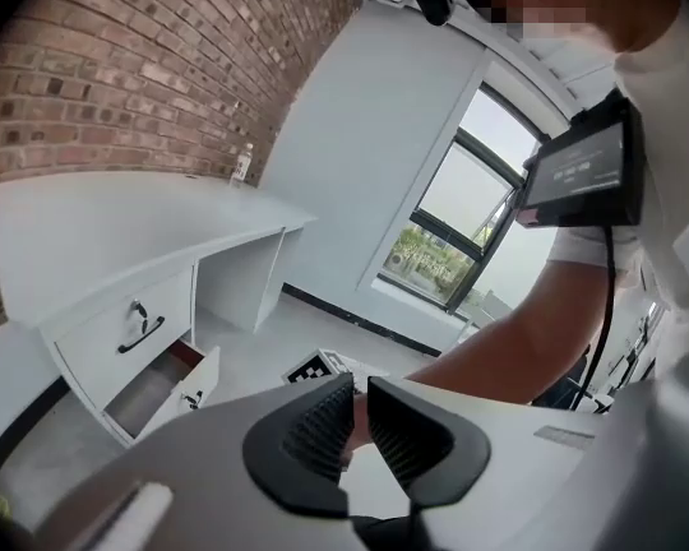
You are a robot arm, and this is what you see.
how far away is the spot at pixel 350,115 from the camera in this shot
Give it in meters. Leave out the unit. 1.159
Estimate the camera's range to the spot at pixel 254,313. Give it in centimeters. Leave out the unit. 105.8
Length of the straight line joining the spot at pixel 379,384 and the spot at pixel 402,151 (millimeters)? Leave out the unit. 1522
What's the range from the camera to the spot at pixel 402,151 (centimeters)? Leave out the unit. 121.3
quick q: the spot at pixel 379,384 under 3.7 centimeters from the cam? No.
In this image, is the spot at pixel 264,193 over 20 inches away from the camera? Yes.
